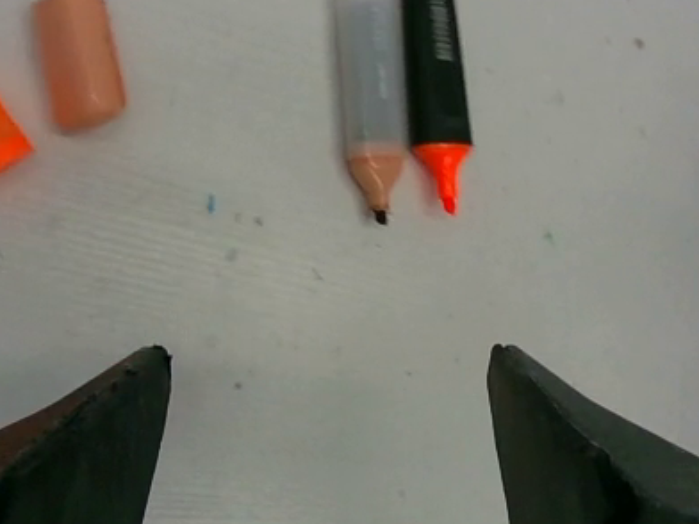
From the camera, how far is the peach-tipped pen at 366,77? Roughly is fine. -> 260 mm
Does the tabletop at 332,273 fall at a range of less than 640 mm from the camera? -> yes
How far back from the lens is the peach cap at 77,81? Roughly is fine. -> 207 mm
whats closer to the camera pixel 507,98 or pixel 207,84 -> pixel 207,84
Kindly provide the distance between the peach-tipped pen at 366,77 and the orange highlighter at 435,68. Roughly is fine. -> 33 mm
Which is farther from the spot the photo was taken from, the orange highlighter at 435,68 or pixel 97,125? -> the orange highlighter at 435,68
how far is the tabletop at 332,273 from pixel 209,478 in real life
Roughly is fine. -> 84 mm
